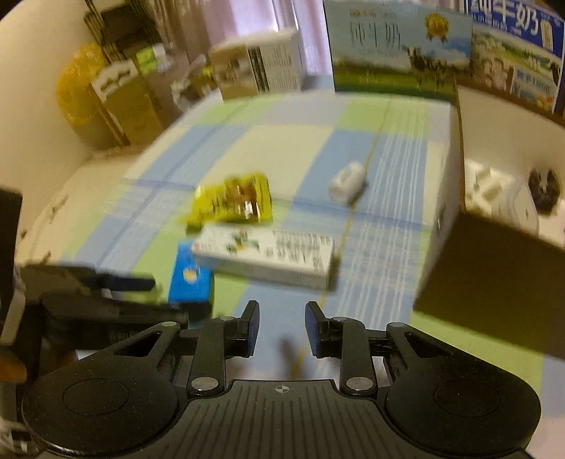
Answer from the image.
Q1. Guess how far the spot at 70,289 is from the lens.
(a) 7 inches
(b) 5 inches
A1. b

Q2. Guess how far the spot at 471,324 is from the lens.
(a) 1 inch
(b) 6 inches
(c) 13 inches
(d) 3 inches
A2. b

Q3. Guess how far the spot at 344,60 is from the lens.
(a) 16 inches
(b) 7 inches
(c) 2 inches
(d) 3 inches
A3. a

Q4. Guess how far the spot at 134,40 is from the lens.
(a) 28 inches
(b) 46 inches
(c) 74 inches
A4. b

Q5. Guess how far the spot at 237,371 is from the lens.
(a) 15 inches
(b) 8 inches
A5. b

Q6. Guess how far the spot at 251,71 is from the lens.
(a) 35 inches
(b) 18 inches
A6. b

Q7. depth from camera for the spot at 376,262
(a) 13 inches
(b) 18 inches
(c) 9 inches
A7. c

Q8. The spot at 251,71 to the spot at 237,371, how far?
(a) 4 inches
(b) 46 inches
(c) 21 inches
(d) 10 inches
A8. c

